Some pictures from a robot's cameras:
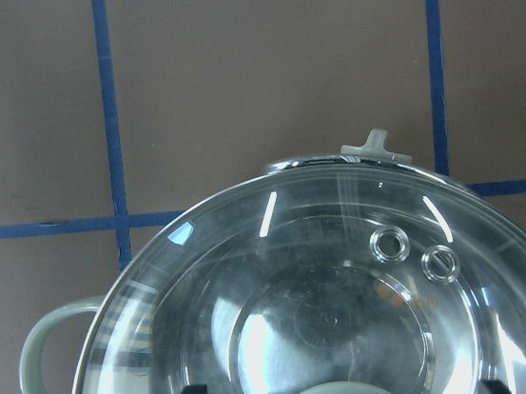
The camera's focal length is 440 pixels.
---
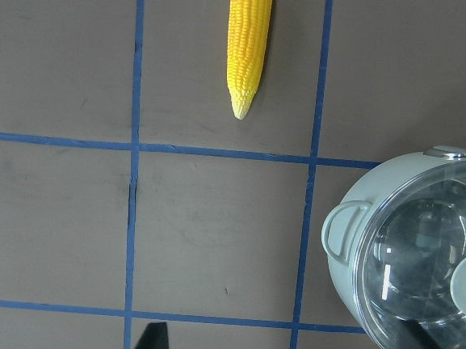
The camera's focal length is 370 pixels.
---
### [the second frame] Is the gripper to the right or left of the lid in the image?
Left.

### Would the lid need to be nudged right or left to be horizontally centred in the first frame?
Left.

